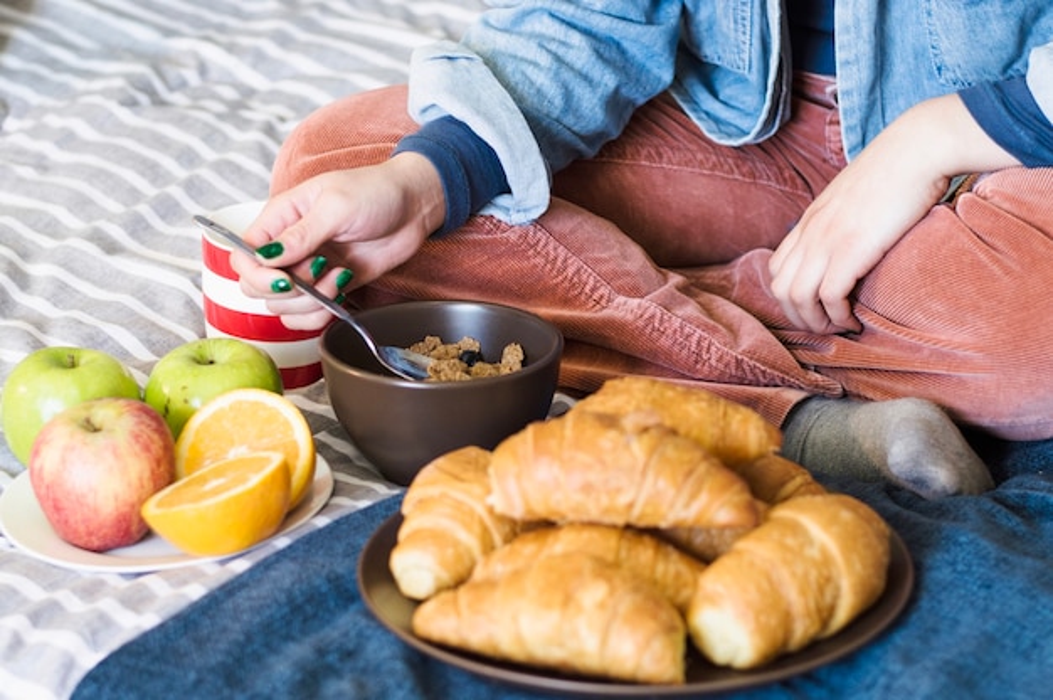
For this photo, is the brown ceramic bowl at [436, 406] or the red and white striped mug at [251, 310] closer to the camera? The brown ceramic bowl, it seems.
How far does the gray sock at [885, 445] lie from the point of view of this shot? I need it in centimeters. That's 119.0 cm.
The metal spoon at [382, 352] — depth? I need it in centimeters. Approximately 120.2 cm.
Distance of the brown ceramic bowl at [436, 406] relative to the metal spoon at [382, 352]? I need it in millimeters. Somewhere around 85 mm.
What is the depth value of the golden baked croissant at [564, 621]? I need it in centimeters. Roughly 91.4 cm.
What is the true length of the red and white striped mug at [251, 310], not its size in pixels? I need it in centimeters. It measures roughly 12.8 cm.
